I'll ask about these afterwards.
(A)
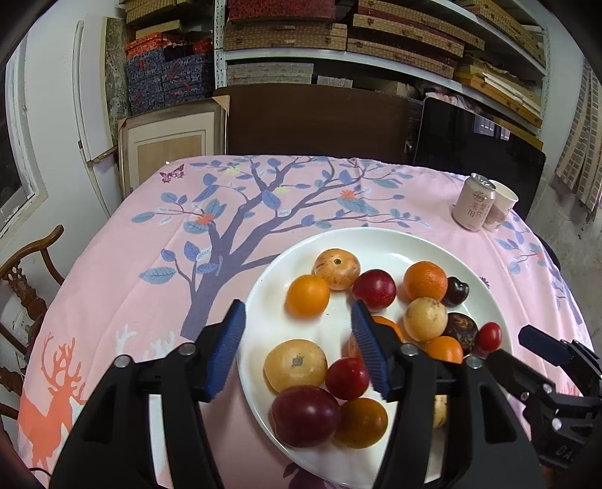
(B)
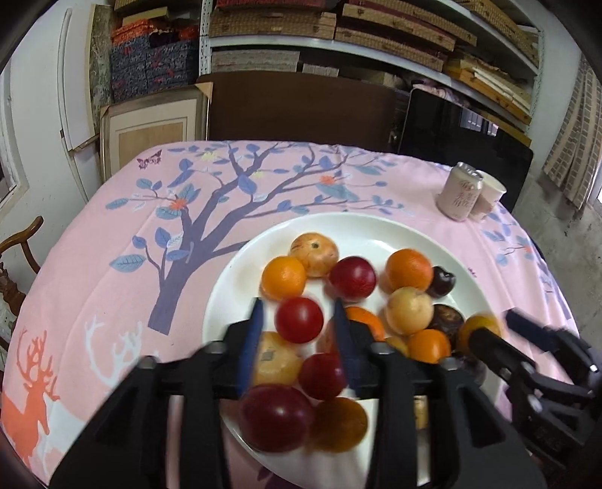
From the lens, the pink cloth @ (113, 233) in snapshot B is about 0.225 meters away.
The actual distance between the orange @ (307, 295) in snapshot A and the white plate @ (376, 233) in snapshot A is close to 0.120 meters.
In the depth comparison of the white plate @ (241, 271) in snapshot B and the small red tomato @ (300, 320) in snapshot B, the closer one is the small red tomato.
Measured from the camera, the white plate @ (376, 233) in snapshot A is 0.255 meters away.
